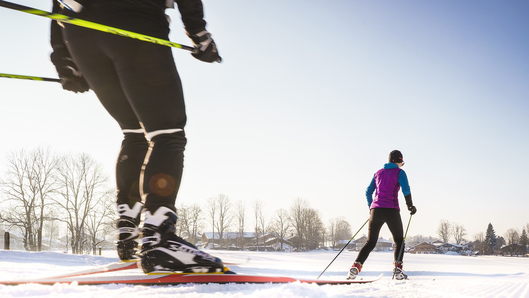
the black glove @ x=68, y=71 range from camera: 1.73 m
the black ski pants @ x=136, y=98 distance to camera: 1.31 m
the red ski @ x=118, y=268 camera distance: 1.35 m
